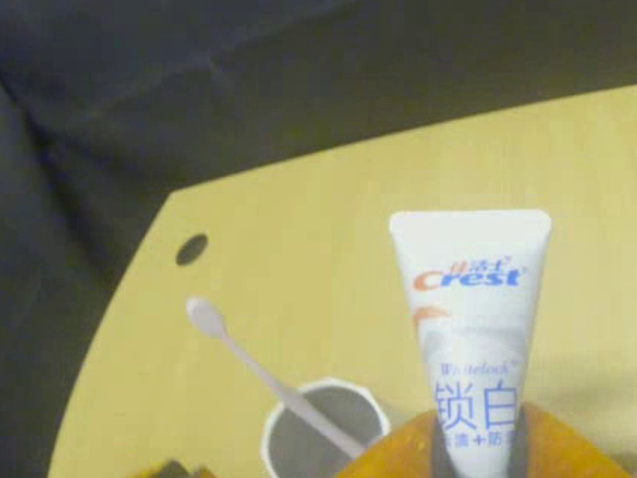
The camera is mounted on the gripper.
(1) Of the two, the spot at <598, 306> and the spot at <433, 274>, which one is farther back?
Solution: spot at <598, 306>
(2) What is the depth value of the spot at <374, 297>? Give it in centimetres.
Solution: 36.7
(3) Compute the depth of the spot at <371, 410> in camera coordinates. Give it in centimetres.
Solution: 22.2
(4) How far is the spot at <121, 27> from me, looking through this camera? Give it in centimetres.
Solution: 60.9
